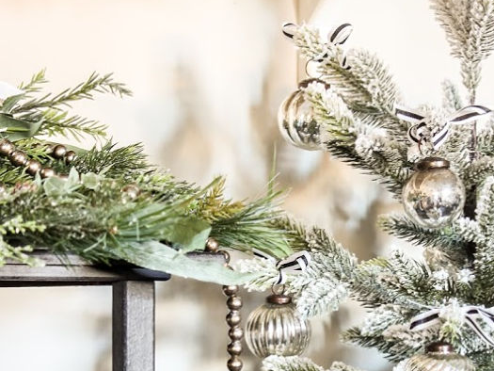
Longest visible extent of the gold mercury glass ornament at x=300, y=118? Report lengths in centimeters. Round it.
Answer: Approximately 7 cm
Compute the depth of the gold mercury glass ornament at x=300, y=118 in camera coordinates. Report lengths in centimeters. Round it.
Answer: Approximately 164 cm
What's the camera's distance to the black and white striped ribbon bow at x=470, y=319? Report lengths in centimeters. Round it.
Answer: Approximately 150 cm
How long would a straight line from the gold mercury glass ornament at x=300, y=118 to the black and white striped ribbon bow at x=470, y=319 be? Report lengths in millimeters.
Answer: Approximately 278 mm
